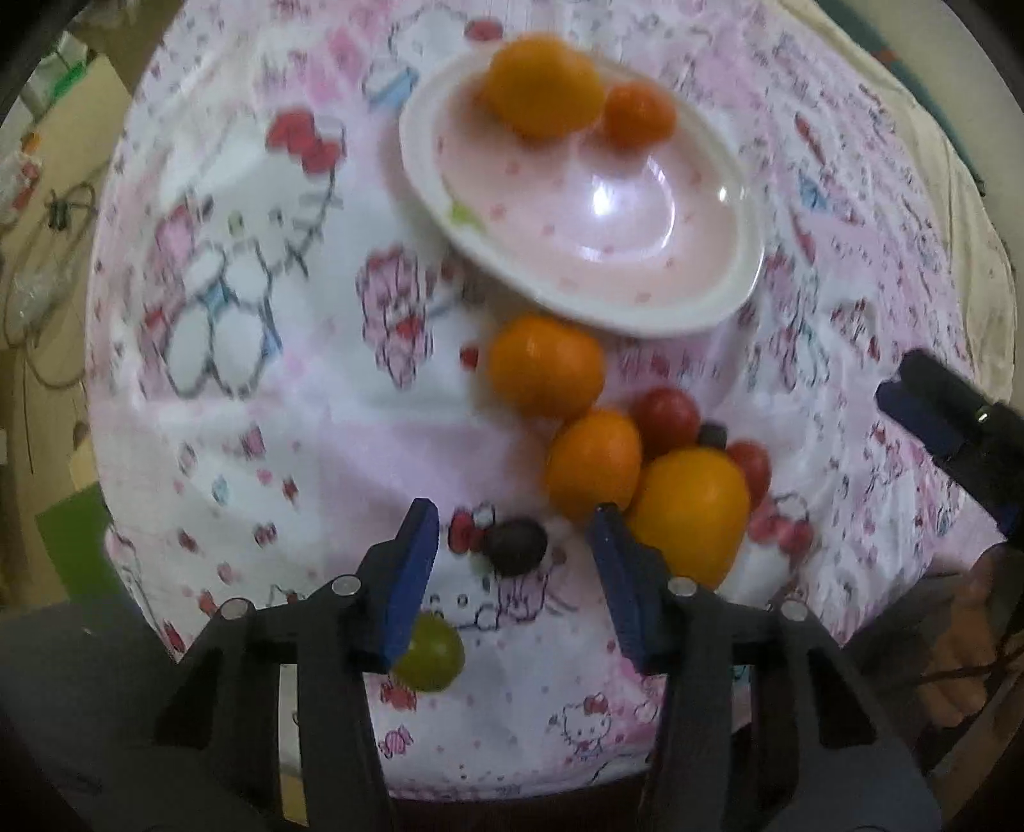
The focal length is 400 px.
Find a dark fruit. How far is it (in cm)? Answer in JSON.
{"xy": [513, 544], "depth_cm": 14.0}
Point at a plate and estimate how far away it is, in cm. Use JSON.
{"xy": [634, 244], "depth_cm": 18.3}
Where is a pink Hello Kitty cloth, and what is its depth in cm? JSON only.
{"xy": [289, 336], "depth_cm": 12.5}
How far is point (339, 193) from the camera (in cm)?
12.9
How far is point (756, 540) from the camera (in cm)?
16.7
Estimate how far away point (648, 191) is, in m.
0.191
